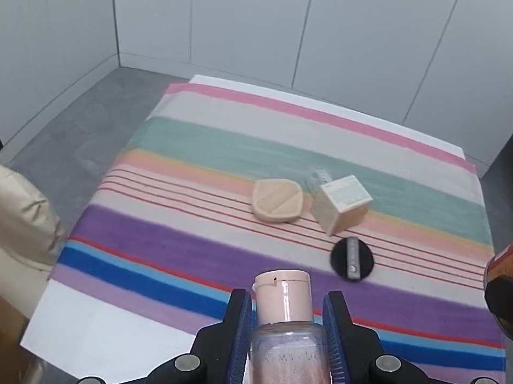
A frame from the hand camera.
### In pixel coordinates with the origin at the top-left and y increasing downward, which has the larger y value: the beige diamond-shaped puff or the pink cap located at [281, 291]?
the pink cap

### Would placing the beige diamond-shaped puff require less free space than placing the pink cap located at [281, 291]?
no

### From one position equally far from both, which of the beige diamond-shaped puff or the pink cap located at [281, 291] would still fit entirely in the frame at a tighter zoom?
the pink cap

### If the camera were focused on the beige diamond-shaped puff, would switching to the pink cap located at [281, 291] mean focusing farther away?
no

